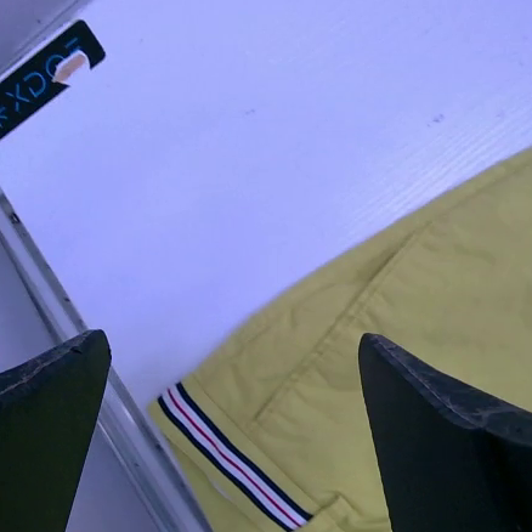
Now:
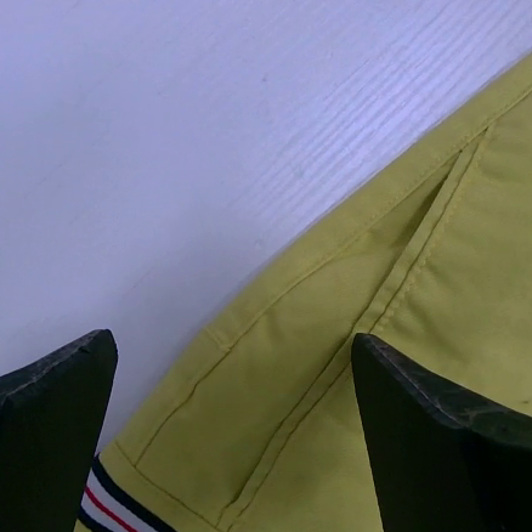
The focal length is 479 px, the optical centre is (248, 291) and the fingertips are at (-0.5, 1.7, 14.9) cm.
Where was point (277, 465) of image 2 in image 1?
[286, 398]
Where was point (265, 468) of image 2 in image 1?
[278, 396]
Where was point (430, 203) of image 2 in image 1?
[388, 259]
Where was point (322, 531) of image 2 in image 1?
[303, 442]
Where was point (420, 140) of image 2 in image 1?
[393, 224]
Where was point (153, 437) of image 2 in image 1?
[215, 372]
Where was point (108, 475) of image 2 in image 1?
[186, 391]
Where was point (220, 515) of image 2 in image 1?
[247, 423]
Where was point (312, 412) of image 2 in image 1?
[310, 369]
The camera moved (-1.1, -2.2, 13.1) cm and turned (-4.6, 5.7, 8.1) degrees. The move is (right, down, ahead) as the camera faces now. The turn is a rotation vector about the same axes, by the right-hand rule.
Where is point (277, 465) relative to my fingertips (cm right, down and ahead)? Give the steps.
In image 1: (286, 398)
Lens distortion: small
With the camera's turn undone = (286, 398) rotated by (4.6, -5.7, -8.1) degrees = (250, 355)
Parallax in y = 355 - 465 = -110 px
Pixels from centre = 355 - 291 = 64 px
Depth = (focal length * move down - pixels from centre * move ahead) / parallax = (479 * (-2.2) - 64 * 13.1) / (-110) = (-1053.8 - 838.4) / (-110) = -1892.2 / (-110) = 17.2 cm
Right of the camera = (x - centre x) * depth / focal length = (277 - 248) * 17.2 / 479 = 1.0 cm
Down from the camera = (y - centre y) * depth / focal length = (465 - 291) * 17.2 / 479 = 6.2 cm
Offset = (right, down, depth) - fingertips = (1.0, 6.2, 17.2) - (-0.5, 1.7, 14.9) = (1.5, 4.5, 2.3) cm
Between the fingers? no
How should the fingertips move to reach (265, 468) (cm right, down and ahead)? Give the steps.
In image 1: (278, 396)
Lens distortion: small
With the camera's turn undone = (278, 396) rotated by (4.6, -5.7, -8.1) degrees = (242, 354)
Parallax in y = 354 - 468 = -114 px
Pixels from centre = 354 - 291 = 63 px
Depth = (focal length * move down - pixels from centre * move ahead) / parallax = (479 * (-2.2) - 63 * 13.1) / (-114) = (-1053.8 - 825.3) / (-114) = -1879.1 / (-114) = 16.5 cm
Right of the camera = (x - centre x) * depth / focal length = (265 - 248) * 16.5 / 479 = 0.6 cm
Down from the camera = (y - centre y) * depth / focal length = (468 - 291) * 16.5 / 479 = 6.1 cm
Offset = (right, down, depth) - fingertips = (0.6, 6.1, 16.5) - (-0.5, 1.7, 14.9) = (1.1, 4.4, 1.6) cm
Between the fingers? no
